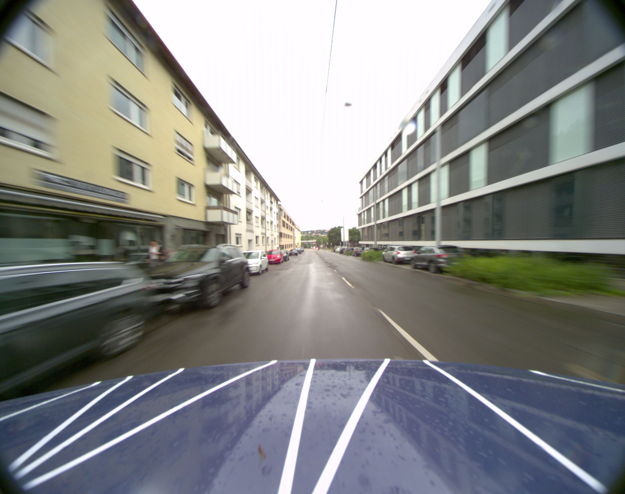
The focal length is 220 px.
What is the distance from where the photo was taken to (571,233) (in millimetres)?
9964

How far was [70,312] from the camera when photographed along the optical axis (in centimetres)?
280

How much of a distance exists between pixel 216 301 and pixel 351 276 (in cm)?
761

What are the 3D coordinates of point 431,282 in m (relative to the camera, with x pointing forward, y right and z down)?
(9.87, 5.29, 1.50)

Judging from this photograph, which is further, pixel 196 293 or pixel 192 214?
pixel 192 214

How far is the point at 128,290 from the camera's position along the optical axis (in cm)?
384

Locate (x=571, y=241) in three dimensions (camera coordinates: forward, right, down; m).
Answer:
(10.01, 11.74, -0.35)

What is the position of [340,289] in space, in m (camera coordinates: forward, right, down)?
(8.54, 1.04, 1.57)

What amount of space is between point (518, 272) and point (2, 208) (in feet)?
50.4

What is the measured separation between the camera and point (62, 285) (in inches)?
112

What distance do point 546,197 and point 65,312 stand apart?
1727cm

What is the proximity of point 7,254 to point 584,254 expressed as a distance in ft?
63.8

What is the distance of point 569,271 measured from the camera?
751 cm

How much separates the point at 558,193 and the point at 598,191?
1.41 meters

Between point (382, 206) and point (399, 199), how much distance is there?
7.08 meters

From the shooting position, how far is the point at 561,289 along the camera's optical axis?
22.6 ft

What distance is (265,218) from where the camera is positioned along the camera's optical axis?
3677cm

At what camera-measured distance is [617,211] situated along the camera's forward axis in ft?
27.7

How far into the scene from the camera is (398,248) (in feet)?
60.0

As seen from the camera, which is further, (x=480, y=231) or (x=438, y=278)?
(x=480, y=231)

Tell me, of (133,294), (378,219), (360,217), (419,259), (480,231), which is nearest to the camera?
(133,294)

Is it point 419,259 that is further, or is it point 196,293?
point 419,259

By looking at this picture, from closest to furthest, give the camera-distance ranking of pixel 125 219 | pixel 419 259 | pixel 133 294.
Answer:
pixel 133 294 < pixel 125 219 < pixel 419 259
